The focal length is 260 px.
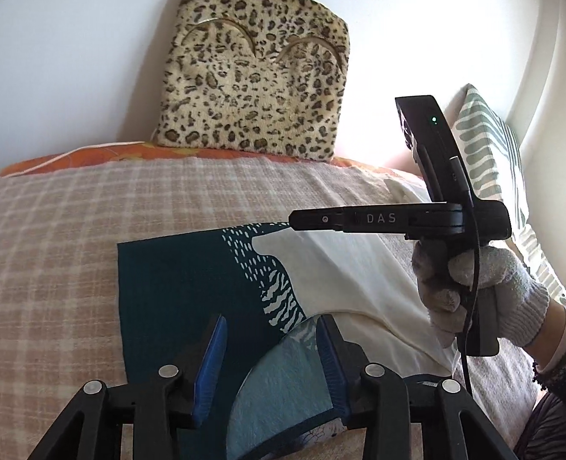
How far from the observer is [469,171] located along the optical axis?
73.1 cm

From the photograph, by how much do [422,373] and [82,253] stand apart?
13.80 inches

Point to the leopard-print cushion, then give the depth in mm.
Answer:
[251,71], 430 mm

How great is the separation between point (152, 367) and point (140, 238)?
143mm

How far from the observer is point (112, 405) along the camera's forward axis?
0.181ft

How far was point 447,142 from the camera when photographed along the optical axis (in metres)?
0.14

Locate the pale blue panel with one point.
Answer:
(285, 396)

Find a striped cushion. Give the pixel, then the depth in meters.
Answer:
(486, 152), 0.674 meters

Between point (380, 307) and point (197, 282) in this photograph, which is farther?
point (380, 307)

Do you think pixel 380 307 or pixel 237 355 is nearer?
pixel 237 355

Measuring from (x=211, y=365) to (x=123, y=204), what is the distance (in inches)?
10.48

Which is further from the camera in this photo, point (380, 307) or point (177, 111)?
point (177, 111)

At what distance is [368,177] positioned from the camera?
531mm

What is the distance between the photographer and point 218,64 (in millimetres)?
401

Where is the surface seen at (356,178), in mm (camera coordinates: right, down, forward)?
(148, -106, 512)

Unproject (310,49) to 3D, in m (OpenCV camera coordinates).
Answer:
(0.057, -0.361, 0.435)

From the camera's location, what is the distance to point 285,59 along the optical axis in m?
0.44

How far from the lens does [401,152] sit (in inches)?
31.72

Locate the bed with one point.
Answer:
[42, 243]

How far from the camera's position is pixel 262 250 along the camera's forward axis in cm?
24.2

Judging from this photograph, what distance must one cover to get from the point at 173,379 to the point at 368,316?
0.19 meters
